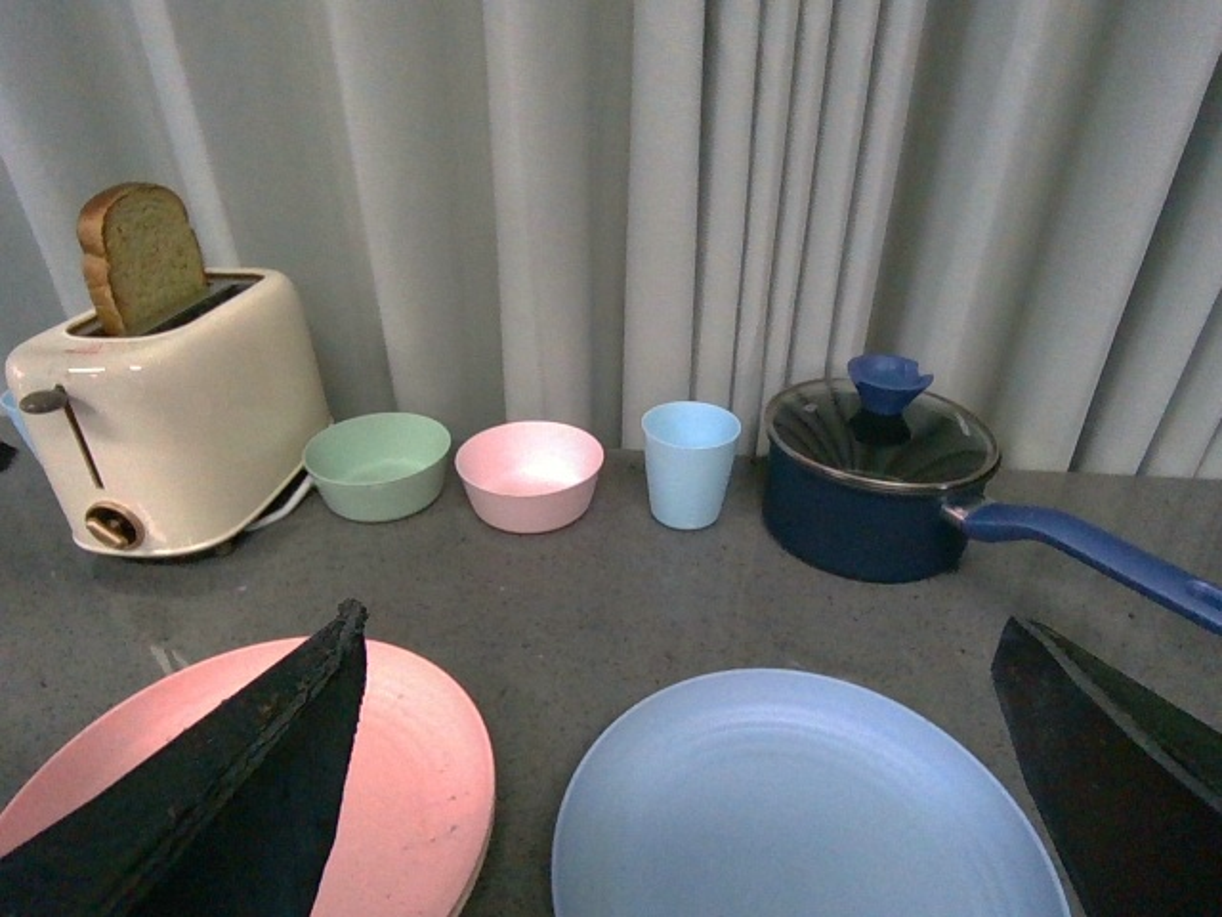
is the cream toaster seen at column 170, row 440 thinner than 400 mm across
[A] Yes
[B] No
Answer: A
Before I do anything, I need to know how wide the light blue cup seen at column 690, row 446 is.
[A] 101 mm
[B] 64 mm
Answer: B
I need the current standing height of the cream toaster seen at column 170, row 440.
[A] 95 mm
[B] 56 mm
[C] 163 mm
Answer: C
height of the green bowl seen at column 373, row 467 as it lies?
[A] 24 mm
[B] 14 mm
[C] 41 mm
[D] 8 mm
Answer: C
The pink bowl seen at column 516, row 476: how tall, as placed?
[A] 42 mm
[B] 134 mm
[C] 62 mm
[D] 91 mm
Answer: A
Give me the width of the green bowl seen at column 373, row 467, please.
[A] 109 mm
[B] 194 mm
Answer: A
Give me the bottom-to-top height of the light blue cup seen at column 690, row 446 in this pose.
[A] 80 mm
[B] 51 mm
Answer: A
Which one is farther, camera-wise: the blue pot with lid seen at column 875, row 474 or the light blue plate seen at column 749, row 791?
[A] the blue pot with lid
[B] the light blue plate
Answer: A
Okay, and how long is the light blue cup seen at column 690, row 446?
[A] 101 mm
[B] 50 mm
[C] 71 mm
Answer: A
